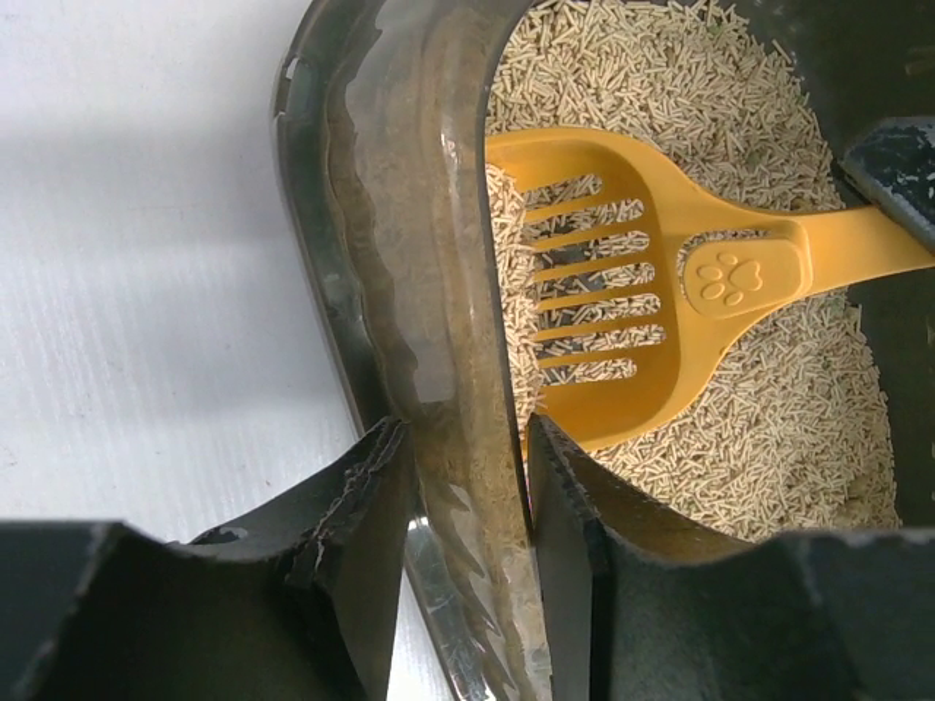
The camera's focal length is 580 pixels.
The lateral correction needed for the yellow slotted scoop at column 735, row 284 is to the right.
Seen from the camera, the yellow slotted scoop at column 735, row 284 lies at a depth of 0.15 m.
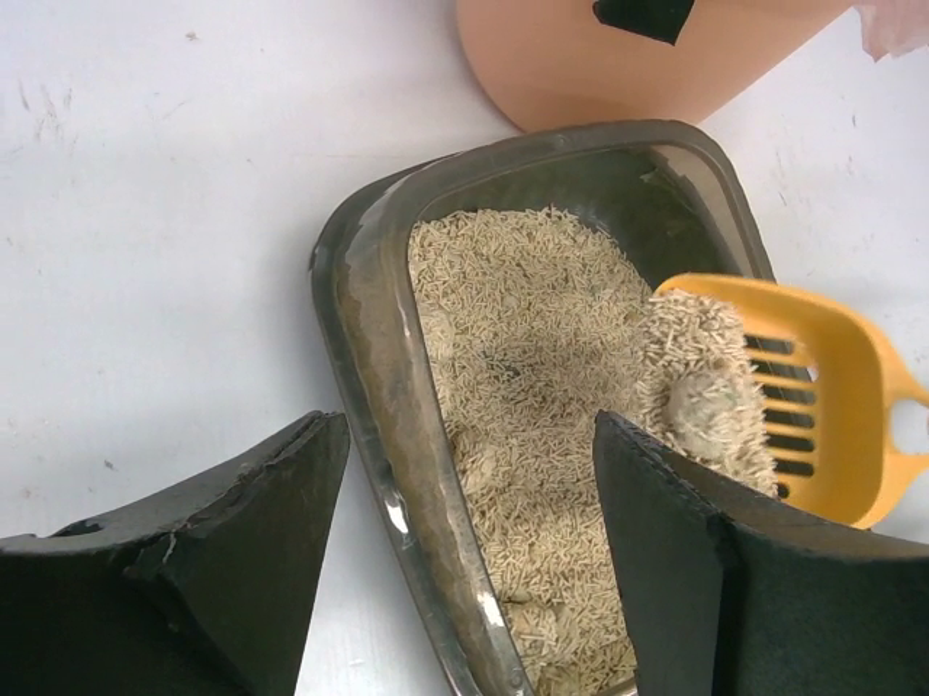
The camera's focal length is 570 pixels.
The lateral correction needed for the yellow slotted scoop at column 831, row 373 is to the right.
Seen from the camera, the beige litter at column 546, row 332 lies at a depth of 0.36 m.
